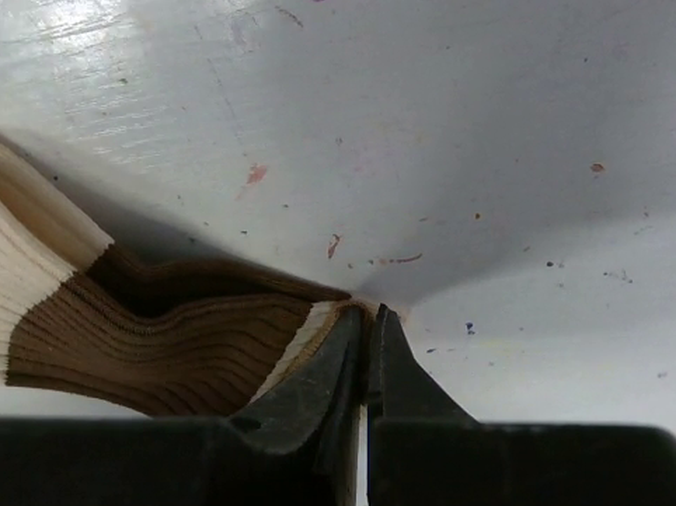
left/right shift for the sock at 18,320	left 9.0 centimeters
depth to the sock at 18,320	14.0 centimeters
